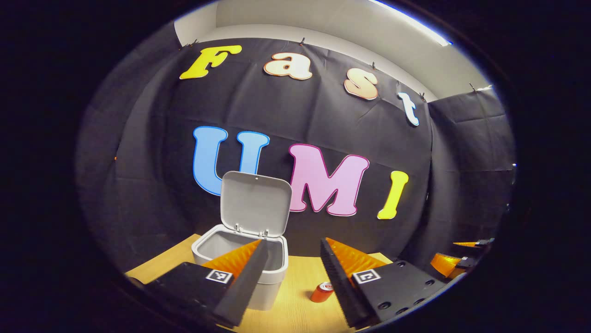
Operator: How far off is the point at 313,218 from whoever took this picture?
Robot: About 62.3 centimeters from the camera.
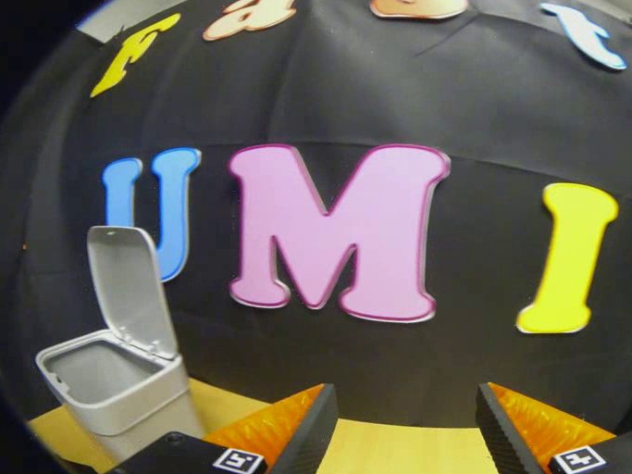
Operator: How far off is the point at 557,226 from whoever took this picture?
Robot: About 35.0 centimeters from the camera.
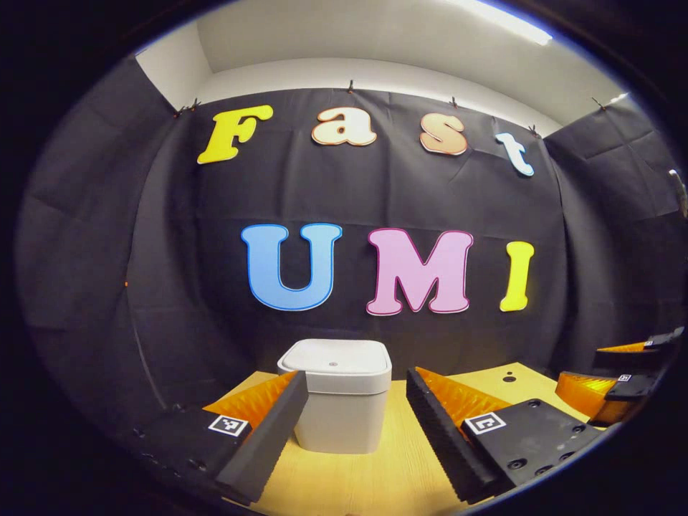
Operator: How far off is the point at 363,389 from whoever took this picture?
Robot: About 31.8 centimeters from the camera.
